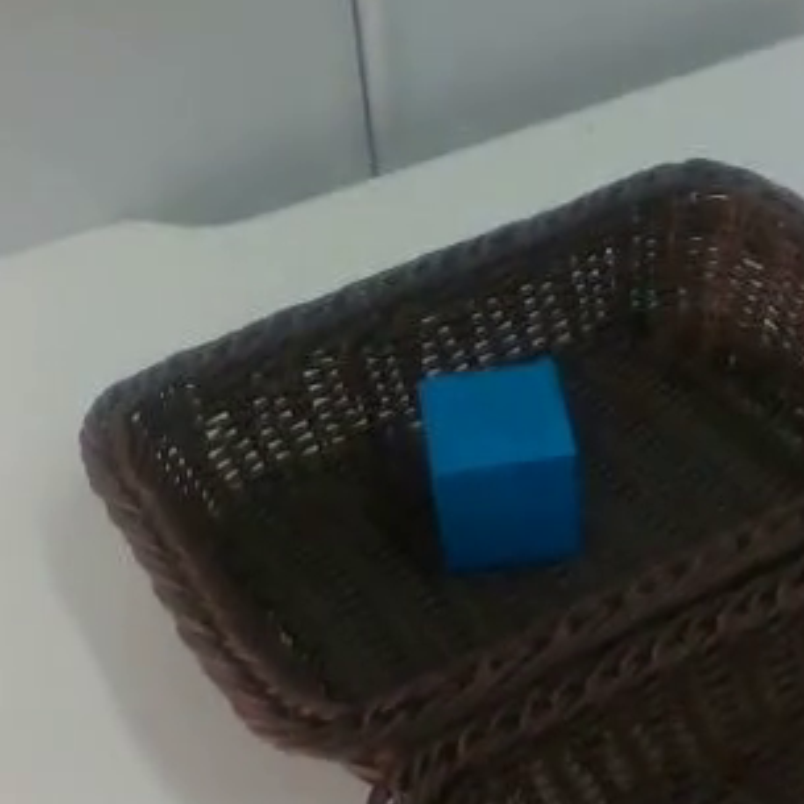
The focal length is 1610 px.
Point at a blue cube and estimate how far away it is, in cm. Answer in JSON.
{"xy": [499, 428], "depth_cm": 55.1}
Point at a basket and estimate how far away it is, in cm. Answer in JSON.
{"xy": [763, 383], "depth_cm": 64.1}
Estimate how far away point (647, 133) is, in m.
0.797
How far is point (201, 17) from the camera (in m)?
0.720
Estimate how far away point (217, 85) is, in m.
0.745
